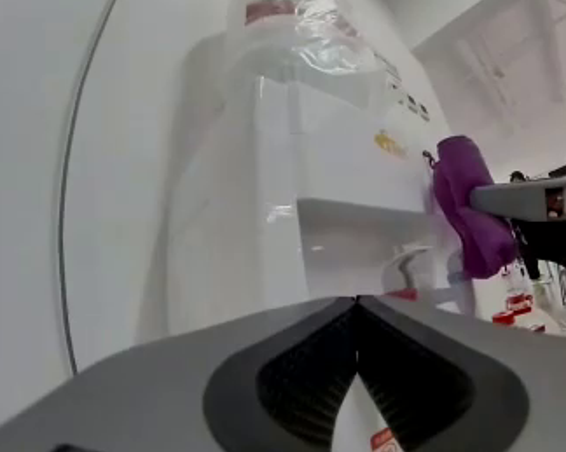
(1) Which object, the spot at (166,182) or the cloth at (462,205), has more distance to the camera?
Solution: The spot at (166,182).
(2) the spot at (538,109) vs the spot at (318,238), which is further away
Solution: The spot at (538,109).
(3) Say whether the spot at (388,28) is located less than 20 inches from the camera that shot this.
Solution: No.
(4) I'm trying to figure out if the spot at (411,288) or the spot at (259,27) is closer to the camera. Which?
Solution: The spot at (411,288).
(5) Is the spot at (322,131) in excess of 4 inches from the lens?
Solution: Yes.
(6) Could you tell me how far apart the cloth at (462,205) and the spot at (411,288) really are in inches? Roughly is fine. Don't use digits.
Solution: Five inches.
